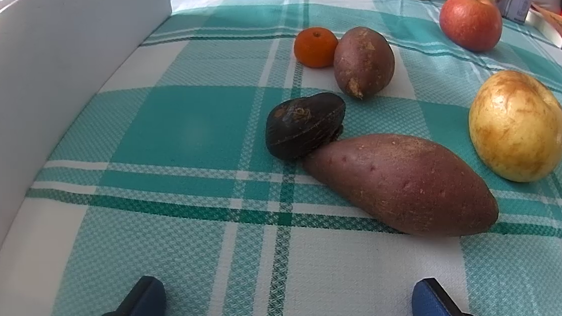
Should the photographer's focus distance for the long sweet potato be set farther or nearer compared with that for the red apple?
Nearer.
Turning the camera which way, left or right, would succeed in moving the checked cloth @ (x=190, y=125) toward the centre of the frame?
Left.
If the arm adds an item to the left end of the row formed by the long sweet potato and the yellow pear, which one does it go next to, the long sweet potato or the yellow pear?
The long sweet potato.
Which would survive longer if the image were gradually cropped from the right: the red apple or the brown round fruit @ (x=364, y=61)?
The brown round fruit.
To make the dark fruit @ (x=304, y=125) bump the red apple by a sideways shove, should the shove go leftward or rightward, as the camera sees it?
Rightward.
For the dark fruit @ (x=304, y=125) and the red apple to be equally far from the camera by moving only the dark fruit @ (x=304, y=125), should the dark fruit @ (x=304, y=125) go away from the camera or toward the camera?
Away from the camera.
